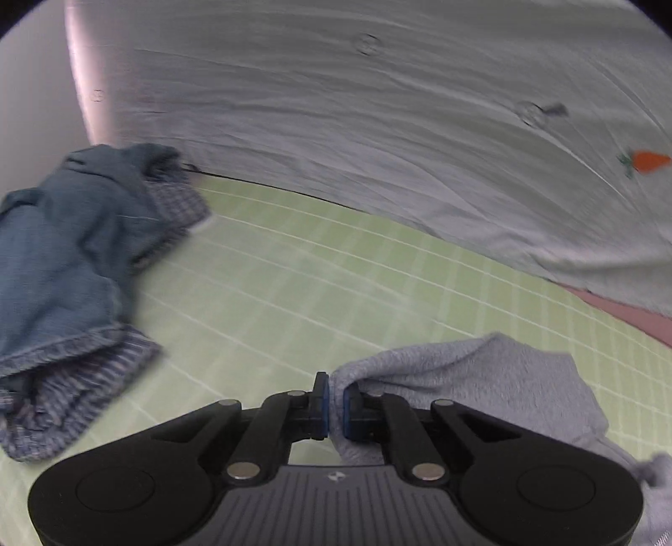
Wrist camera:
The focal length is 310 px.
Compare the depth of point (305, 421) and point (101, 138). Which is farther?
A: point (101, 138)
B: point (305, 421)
A
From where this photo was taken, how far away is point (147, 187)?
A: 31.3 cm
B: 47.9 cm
A
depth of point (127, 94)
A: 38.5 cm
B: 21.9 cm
A
